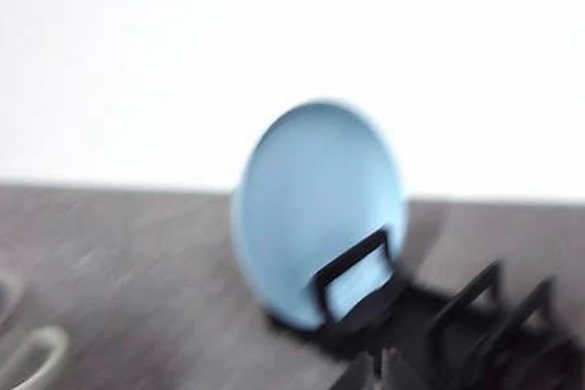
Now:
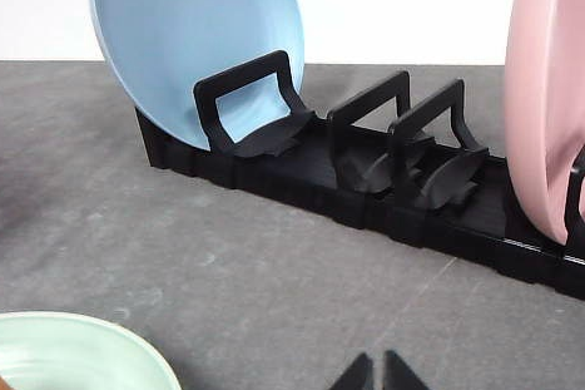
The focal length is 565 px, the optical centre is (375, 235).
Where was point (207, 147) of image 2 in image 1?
[317, 327]
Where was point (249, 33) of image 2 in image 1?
[355, 209]
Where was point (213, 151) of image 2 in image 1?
[322, 332]
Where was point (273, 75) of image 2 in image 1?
[374, 250]
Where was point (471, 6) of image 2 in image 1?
[558, 153]
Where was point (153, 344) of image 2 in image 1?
out of view
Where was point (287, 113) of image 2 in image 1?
[386, 278]
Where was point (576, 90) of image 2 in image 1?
out of view
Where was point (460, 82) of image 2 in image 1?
[552, 279]
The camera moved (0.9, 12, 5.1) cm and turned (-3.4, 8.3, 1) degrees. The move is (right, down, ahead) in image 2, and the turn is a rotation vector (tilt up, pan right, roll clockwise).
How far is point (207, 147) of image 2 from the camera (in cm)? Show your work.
Match in image 1: (317, 327)
Lens distortion: small
Corrected for the turn = (317, 327) rotated by (3.4, -8.3, -1) degrees = (235, 296)
Parallax in y = 296 − 147 = 149 px
Pixels from centre = 296 − 235 = 61 px
Depth = (focal length × move down − pixels from centre × move ahead) ÷ parallax = (565 × 12 − 61 × 5.1) ÷ 149 = (6780 − 311.1) ÷ 149 = 6468.9 ÷ 149 = 43.4 cm
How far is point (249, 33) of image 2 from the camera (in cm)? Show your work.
Match in image 1: (355, 209)
Lens distortion: small
Corrected for the turn = (355, 209) rotated by (3.4, -8.3, -1) degrees = (271, 176)
Parallax in y = 176 − 33 = 143 px
Pixels from centre = 176 − 235 = -59 px
Depth = (focal length × move down − pixels from centre × move ahead) ÷ parallax = (565 × 12 − (-59) × 5.1) ÷ 143 = (6780 − (-300.9)) ÷ 143 = 7080.9 ÷ 143 = 49.5 cm
